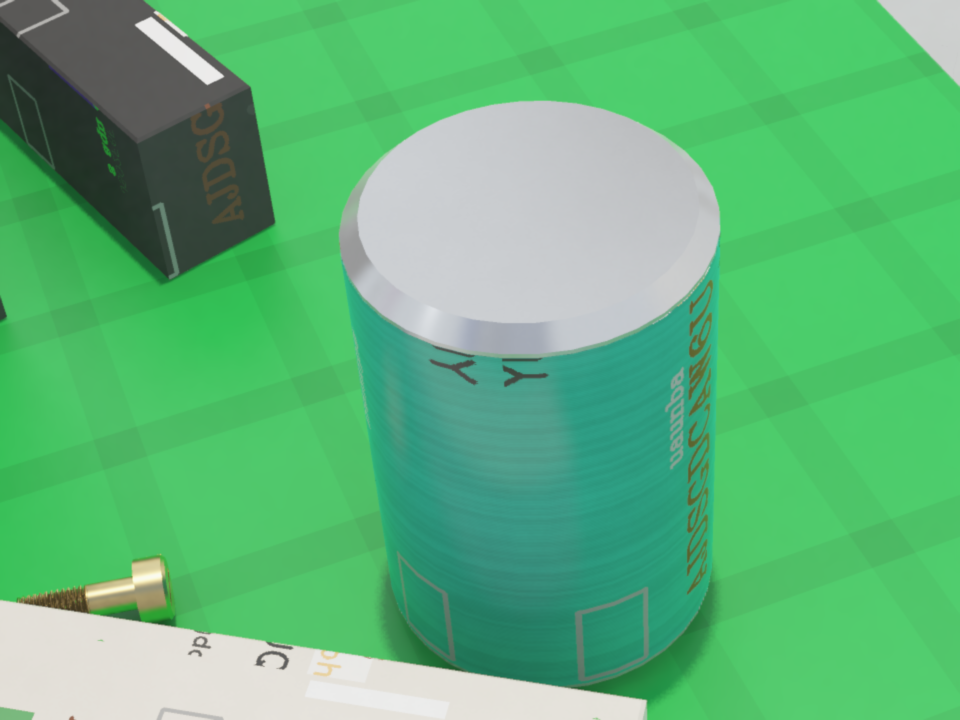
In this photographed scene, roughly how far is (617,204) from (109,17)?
0.718 feet

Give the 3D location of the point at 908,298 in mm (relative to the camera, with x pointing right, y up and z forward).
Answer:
(111, 16, 516)

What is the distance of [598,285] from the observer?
1.198 ft

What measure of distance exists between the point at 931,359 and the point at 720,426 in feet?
0.191

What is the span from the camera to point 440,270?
14.60 inches

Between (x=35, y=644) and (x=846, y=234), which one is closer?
(x=35, y=644)

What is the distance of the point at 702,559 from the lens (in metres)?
0.433

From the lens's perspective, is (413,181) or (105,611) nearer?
(413,181)

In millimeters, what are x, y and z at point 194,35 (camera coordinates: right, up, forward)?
(-90, 102, 622)

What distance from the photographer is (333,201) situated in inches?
22.04

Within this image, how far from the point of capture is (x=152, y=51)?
0.533 meters

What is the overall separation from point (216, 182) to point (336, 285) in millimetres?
42

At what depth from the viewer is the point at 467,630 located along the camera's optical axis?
1.389 feet

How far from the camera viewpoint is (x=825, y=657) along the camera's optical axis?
43.7 centimetres

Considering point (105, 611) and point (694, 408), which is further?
point (105, 611)

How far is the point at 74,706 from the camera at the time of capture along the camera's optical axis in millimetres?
388

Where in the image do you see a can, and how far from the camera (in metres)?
(539, 385), 0.365 metres
